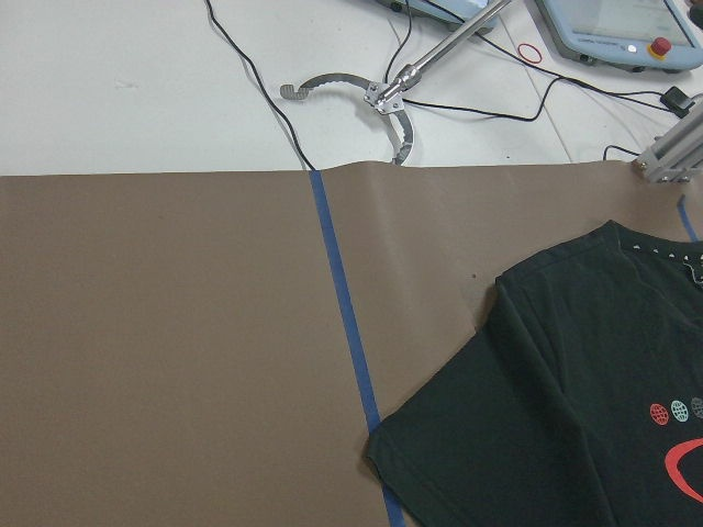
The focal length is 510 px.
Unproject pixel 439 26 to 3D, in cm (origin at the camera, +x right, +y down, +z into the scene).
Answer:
(13.2, -35.9, 76.5)

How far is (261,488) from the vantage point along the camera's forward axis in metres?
0.321

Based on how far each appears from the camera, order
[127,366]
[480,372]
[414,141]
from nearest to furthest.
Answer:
[127,366] → [480,372] → [414,141]

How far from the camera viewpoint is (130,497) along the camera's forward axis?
0.985ft

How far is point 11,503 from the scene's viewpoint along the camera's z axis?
0.284 m

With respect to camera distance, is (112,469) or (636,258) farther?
(636,258)

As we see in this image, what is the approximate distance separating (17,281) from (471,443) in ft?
1.090

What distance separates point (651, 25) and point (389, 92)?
1.863 ft

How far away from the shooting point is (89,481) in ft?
0.980

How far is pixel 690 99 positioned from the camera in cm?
82.7

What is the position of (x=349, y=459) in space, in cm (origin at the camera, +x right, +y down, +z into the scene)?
(-0.1, 13.0, 34.3)

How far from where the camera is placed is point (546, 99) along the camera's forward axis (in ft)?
2.473

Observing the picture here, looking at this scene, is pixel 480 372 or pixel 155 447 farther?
pixel 480 372

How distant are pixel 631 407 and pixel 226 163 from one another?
0.451m

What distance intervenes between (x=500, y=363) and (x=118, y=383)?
0.913 feet

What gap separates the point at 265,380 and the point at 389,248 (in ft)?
0.495

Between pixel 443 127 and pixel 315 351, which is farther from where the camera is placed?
pixel 443 127

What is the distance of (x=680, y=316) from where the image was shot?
47.5 centimetres

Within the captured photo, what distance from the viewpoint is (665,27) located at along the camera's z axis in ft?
2.908

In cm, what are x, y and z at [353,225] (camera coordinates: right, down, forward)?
(0.1, -3.4, 42.9)

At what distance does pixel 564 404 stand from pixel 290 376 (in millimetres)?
208

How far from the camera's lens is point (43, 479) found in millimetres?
293

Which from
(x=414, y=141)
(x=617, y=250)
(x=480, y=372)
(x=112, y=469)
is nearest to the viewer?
(x=112, y=469)
